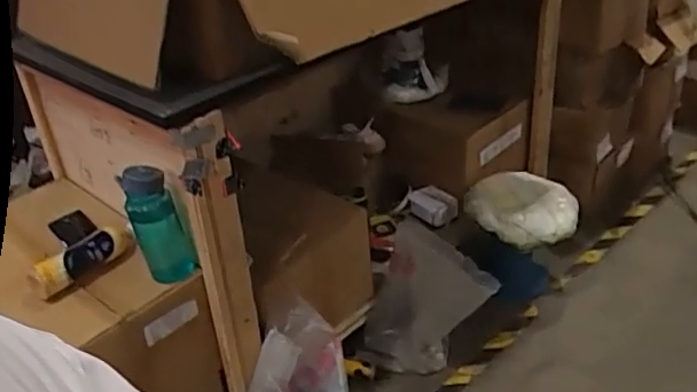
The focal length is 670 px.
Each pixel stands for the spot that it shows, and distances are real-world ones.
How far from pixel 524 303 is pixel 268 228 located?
31.09 inches

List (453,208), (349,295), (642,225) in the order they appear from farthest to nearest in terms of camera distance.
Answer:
(642,225), (453,208), (349,295)

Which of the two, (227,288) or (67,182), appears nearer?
(227,288)

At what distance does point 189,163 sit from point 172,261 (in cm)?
21.7

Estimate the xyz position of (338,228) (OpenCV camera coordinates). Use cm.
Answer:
(-2.5, 8.4, 172.1)

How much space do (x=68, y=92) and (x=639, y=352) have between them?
150.9cm

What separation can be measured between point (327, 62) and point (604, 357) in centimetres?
126.0

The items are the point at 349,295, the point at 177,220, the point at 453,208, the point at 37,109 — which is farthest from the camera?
the point at 453,208

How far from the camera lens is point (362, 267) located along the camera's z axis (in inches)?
68.23

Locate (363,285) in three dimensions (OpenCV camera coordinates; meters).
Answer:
(0.040, 0.234, 1.746)

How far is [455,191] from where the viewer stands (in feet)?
6.554

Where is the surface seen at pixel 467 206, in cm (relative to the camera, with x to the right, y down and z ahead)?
(34.5, 3.2, 195.8)

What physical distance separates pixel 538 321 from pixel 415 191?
1.702ft

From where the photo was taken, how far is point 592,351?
5.908 ft

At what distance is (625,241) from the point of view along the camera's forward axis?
2168 mm

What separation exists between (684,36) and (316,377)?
1852 mm

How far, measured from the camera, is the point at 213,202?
1.176 meters

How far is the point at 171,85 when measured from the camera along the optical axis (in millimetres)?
1272

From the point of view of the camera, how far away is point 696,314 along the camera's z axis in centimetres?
172.0

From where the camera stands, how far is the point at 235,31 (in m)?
1.076

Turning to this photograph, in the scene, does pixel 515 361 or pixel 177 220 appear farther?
pixel 515 361

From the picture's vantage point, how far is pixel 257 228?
1.879m
